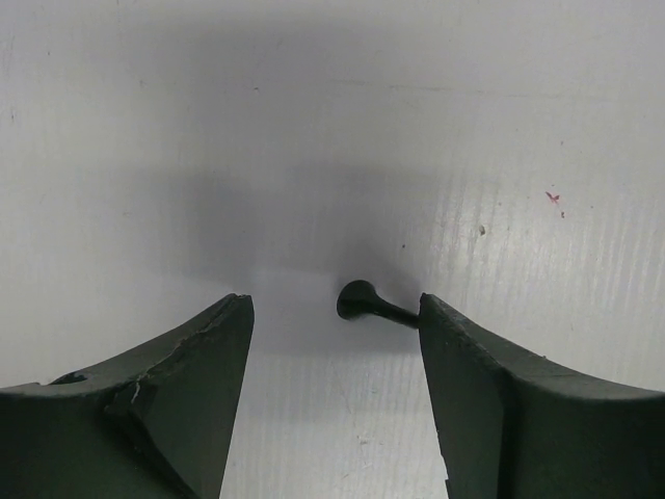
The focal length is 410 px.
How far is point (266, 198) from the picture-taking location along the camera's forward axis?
0.151m

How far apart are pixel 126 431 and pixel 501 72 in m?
0.150

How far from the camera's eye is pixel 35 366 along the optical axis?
0.167 meters

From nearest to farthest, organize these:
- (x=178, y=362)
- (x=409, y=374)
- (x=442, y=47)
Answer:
(x=178, y=362), (x=442, y=47), (x=409, y=374)

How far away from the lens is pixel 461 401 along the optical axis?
0.098m

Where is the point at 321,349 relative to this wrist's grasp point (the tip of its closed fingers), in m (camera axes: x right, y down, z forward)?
(-0.005, 0.020, 0.011)

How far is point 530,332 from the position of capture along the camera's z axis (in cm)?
15.6

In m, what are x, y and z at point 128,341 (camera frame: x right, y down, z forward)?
(-0.083, 0.035, 0.163)

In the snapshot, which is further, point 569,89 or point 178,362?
point 569,89

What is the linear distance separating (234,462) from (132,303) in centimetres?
7.9

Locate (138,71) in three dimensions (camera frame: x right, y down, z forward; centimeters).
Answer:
(-7.0, -6.5, 14.5)

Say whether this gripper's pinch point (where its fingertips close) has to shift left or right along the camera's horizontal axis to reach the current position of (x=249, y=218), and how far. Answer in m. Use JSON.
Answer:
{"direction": "left", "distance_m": 0.031}

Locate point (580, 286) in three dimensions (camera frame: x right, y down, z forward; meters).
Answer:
(0.093, 0.012, 0.153)

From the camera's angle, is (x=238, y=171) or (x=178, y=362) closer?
(x=178, y=362)

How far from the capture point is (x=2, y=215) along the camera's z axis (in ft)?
0.512

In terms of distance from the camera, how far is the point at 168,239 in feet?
0.509

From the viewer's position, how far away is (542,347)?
15.7 cm

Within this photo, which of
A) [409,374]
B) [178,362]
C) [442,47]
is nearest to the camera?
[178,362]

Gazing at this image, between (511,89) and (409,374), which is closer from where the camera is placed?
(511,89)

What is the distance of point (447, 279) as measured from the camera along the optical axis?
0.505 ft

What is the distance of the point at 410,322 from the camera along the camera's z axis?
0.504ft

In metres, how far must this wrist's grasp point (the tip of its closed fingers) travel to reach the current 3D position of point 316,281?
0.012

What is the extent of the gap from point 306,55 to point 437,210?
0.072 metres

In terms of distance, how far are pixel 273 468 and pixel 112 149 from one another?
0.143 metres

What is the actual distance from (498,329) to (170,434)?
12.3cm

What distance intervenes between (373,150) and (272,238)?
0.049m

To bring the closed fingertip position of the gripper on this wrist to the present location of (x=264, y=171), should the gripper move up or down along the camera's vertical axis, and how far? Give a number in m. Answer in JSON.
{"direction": "up", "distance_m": 0.048}
